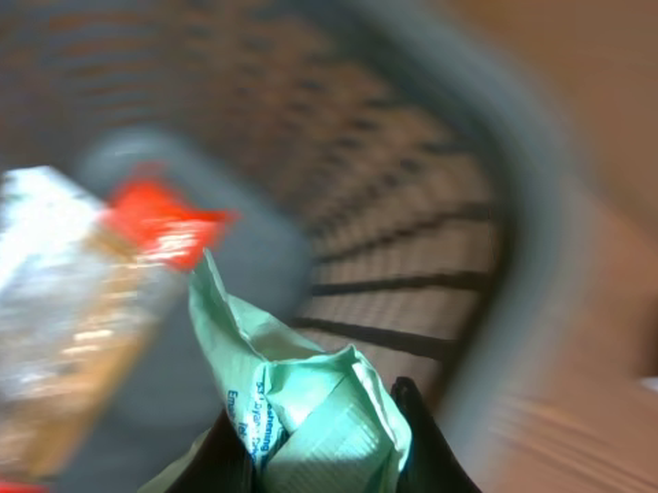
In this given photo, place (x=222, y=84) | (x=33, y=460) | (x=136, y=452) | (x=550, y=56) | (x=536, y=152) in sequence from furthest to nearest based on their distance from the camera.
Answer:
(x=550, y=56)
(x=136, y=452)
(x=33, y=460)
(x=222, y=84)
(x=536, y=152)

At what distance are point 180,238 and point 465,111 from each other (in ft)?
0.847

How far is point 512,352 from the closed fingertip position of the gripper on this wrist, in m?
0.101

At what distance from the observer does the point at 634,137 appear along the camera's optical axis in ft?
1.575

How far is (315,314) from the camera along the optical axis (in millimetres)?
358

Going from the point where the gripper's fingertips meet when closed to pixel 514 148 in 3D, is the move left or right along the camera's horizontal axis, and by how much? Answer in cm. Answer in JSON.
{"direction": "right", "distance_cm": 7.9}

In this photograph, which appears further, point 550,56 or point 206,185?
point 550,56

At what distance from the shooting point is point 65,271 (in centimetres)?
33.2

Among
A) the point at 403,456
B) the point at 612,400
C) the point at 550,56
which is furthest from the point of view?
the point at 612,400

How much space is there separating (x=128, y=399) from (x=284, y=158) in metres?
0.230

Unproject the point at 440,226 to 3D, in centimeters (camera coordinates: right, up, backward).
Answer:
(5.8, 1.0, -23.5)

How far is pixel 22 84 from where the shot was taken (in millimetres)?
257

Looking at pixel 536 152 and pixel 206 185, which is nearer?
pixel 536 152

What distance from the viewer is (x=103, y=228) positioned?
35.0cm

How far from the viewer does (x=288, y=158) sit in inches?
12.36

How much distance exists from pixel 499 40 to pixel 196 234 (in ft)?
1.235

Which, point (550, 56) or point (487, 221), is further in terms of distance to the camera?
point (550, 56)

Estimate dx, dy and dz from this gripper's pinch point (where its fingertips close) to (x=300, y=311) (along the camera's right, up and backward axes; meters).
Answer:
(-0.021, -0.023, -0.294)

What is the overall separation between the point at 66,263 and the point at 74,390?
9.6cm

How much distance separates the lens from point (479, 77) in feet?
0.610

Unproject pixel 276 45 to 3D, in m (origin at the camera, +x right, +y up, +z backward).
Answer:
(-0.028, 0.105, -0.231)

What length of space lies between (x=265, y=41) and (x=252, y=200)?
0.183 metres

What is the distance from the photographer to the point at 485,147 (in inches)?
7.67

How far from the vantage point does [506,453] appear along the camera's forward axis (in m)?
0.466

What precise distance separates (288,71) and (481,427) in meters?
0.197

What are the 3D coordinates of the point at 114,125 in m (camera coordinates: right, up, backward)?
(-0.177, 0.100, -0.360)

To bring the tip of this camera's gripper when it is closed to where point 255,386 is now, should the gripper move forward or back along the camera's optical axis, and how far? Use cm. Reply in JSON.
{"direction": "back", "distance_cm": 1.9}
